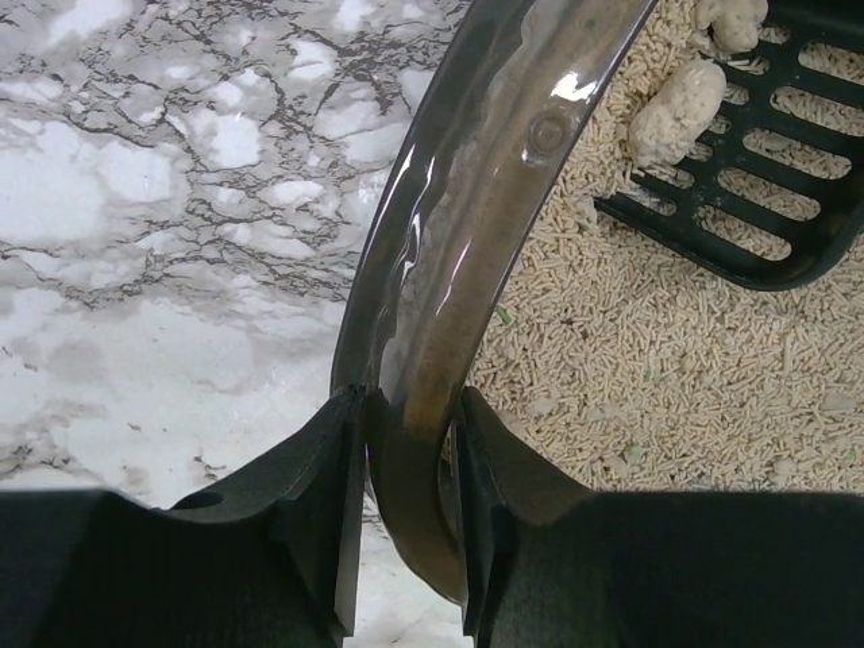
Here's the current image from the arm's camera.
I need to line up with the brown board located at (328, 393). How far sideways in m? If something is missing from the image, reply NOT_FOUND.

NOT_FOUND

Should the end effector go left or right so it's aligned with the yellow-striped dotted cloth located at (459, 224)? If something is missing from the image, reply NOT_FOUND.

NOT_FOUND

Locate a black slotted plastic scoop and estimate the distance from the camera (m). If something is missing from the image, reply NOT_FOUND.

(756, 176), 0.196m

